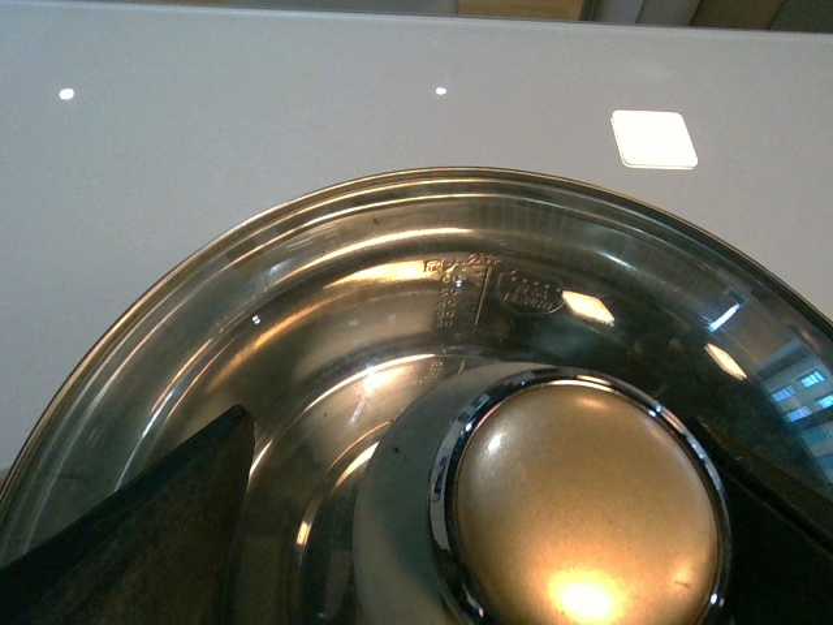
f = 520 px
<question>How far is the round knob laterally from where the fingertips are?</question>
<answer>0.6 inches to the right to line up with the round knob.</answer>
